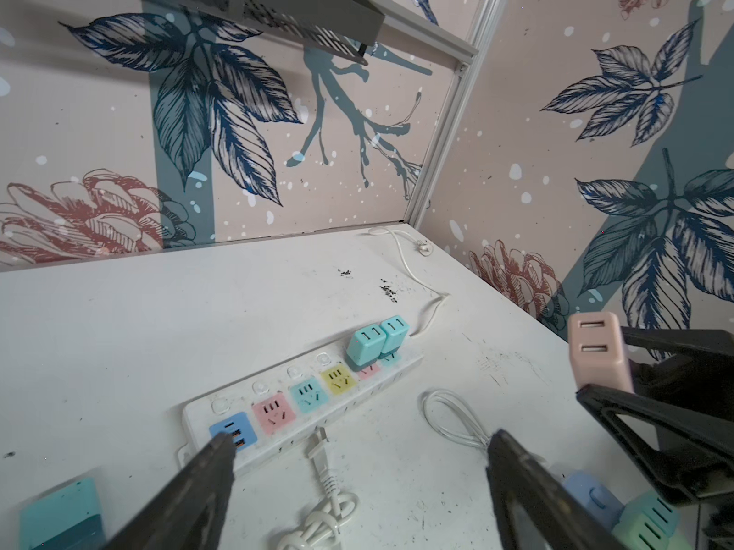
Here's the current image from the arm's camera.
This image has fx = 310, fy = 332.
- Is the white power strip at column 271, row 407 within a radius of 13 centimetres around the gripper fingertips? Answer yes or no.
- no
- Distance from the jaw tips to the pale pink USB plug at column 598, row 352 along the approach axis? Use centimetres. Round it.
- 8 centimetres
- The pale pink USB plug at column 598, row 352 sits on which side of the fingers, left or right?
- right
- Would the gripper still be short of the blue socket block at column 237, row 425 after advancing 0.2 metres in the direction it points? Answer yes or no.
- no
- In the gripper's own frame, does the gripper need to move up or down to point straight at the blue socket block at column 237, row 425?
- down
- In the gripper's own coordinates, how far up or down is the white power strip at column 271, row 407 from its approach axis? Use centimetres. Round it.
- down 18 centimetres
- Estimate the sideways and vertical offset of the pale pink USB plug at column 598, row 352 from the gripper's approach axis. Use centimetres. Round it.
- right 14 centimetres and down 3 centimetres
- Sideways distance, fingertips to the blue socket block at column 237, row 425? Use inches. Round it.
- left 5 inches
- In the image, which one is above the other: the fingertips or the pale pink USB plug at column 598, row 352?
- the pale pink USB plug at column 598, row 352
